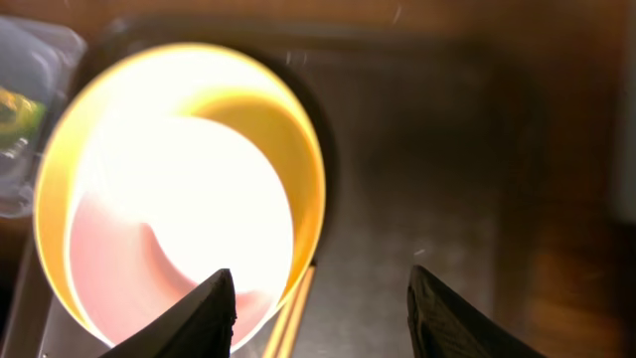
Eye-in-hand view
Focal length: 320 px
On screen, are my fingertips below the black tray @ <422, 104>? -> Yes.
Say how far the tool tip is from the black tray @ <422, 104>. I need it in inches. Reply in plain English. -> About 5.8 in.
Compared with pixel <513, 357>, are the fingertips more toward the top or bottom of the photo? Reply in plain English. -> The fingertips are closer to the top edge than pixel <513, 357>.
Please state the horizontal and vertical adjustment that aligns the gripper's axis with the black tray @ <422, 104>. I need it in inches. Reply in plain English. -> Go 2.6 in to the right and 1.2 in up.
